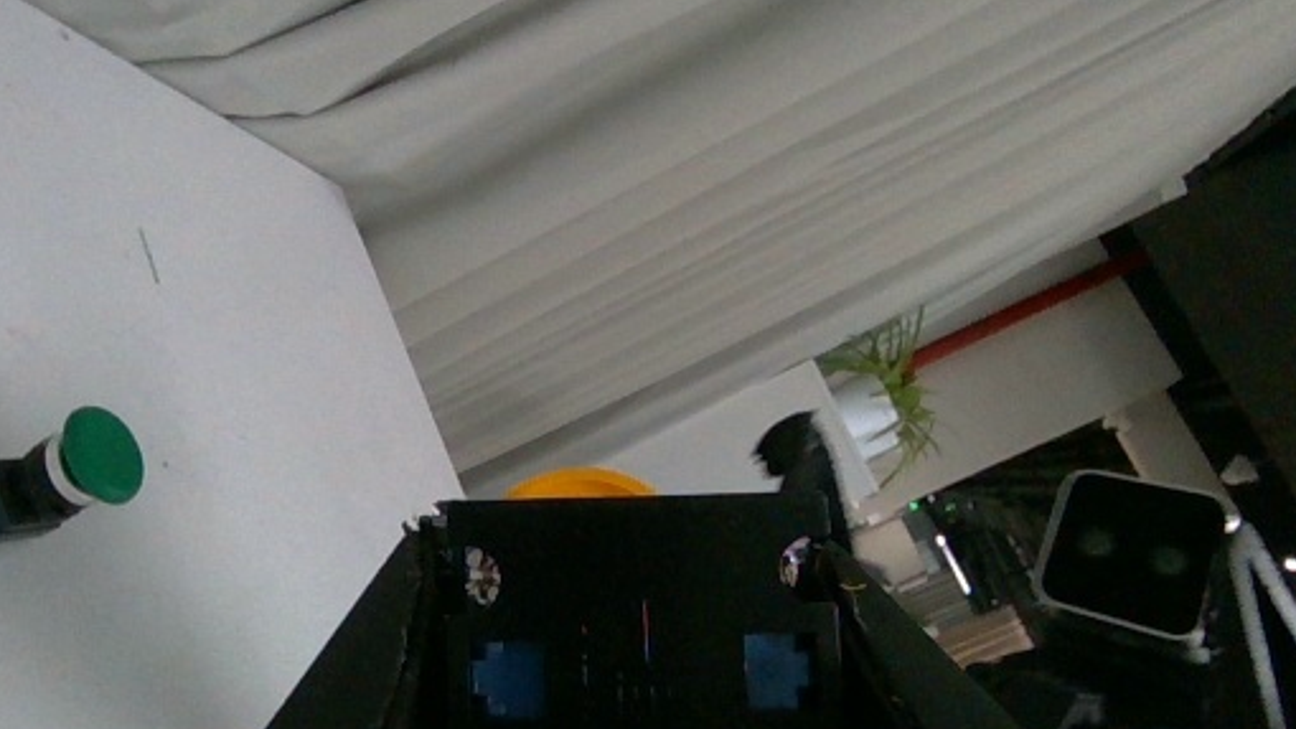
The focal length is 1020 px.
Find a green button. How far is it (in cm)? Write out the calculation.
Location: (102, 461)
Endpoints: (62, 435), (142, 474)
Size in the image = √((142 − 62)² + (474 − 435)²) = 89 px
Actual size ≈ 3.3 cm
Depth = focal length × actual size ÷ size in the image = 1020 × 3.3 ÷ 89 = 37.8 cm
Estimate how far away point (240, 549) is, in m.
0.55
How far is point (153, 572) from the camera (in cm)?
47.6
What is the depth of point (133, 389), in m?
0.53
